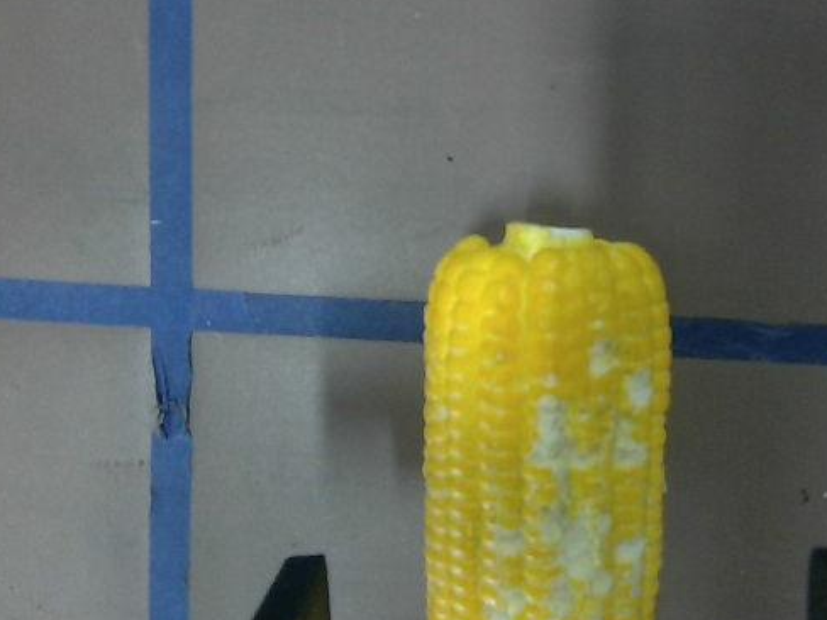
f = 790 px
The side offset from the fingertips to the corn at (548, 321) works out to 0.4 cm to the left.
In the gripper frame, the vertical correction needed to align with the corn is 5.3 cm up.
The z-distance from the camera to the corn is 14.4 cm.
